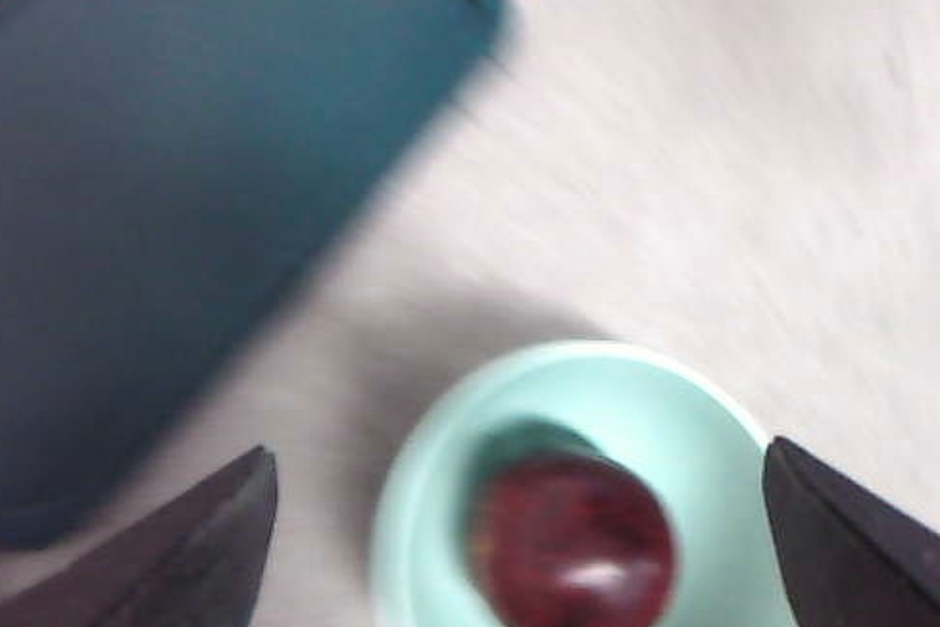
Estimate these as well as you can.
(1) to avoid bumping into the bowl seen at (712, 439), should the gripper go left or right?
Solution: left
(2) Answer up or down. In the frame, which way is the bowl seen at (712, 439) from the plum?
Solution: up
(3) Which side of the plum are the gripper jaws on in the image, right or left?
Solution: left
